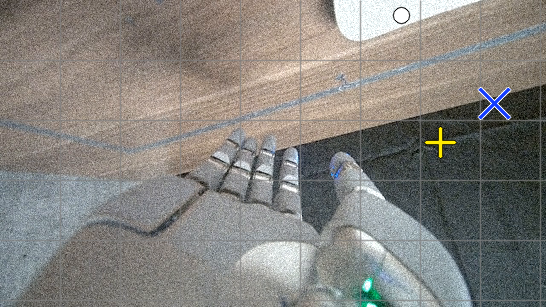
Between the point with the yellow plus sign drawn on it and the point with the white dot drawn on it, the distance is 44 centimeters.
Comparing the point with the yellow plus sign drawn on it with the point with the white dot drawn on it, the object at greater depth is the point with the yellow plus sign drawn on it.
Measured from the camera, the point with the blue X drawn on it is 46 centimeters away.
